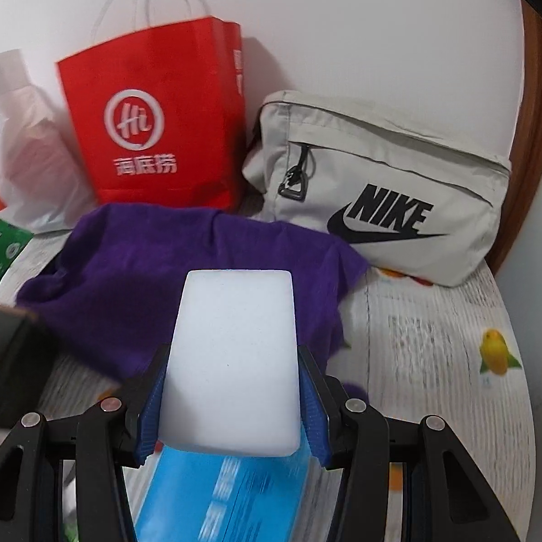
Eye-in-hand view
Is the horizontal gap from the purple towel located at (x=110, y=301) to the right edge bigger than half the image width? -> yes
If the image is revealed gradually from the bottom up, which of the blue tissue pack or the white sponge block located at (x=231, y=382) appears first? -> the blue tissue pack
